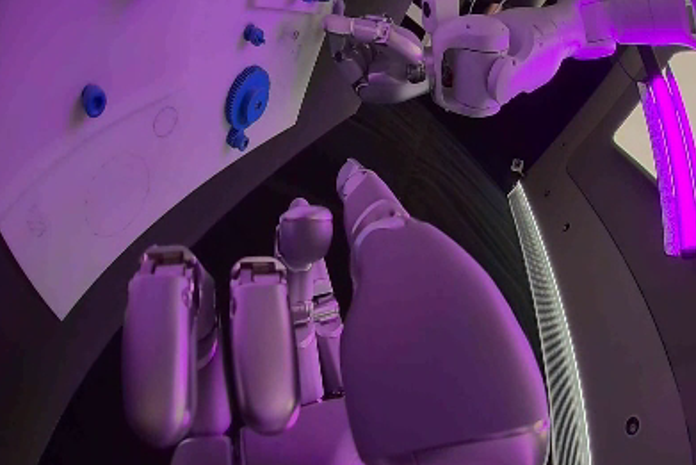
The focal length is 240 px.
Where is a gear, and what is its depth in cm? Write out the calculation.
Position in the image: (246, 100)
Edge pixels: (226, 142), (262, 70)
Span in pixels = sqrt((262 - 226)^2 + (142 - 70)^2) = 80 px
True span ≈ 7.7 cm
Distance = focal length * true span / span in pixels = 240 * 7.7 / 80 = 23.1 cm
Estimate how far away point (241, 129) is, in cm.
23.5
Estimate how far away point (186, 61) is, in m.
0.130
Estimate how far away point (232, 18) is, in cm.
14.4
